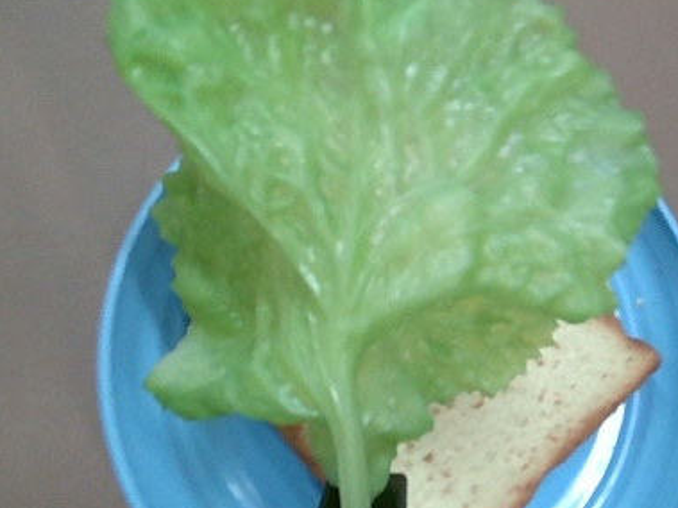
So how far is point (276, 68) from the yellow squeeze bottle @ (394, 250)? There isn't a yellow squeeze bottle in this view.
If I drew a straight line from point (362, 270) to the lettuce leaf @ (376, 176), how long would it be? around 0.7 inches
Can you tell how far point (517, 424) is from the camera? around 8.6 inches
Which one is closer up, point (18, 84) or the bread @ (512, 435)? the bread @ (512, 435)
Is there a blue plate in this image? yep
